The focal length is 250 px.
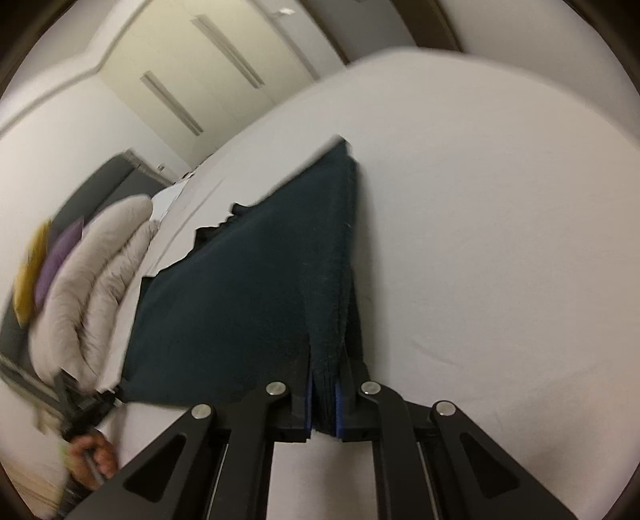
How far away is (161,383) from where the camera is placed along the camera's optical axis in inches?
8.31

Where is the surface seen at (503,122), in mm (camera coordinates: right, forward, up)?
(185, 158, 155)

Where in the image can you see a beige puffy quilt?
[93, 280]

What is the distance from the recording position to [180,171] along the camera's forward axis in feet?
6.81

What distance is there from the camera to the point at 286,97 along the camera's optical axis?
1.70 metres

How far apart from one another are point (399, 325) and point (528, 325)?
0.07 m

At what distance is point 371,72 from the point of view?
56.3 centimetres

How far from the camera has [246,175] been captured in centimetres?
50.0

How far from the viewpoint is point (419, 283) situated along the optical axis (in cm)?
14.0

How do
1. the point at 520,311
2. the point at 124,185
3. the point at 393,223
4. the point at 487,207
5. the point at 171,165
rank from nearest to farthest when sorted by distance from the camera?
the point at 520,311, the point at 487,207, the point at 393,223, the point at 124,185, the point at 171,165

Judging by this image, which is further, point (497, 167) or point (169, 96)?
point (169, 96)

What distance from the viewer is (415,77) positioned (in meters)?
0.35

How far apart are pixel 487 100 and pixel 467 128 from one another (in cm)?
8.1

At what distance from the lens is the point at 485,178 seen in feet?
0.48

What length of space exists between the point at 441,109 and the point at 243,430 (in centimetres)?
35.5

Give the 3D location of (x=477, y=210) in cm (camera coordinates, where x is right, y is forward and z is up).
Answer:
(10.7, 13.8, 4.5)

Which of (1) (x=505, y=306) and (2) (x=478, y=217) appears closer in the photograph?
(1) (x=505, y=306)

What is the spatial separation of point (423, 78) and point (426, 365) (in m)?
0.49
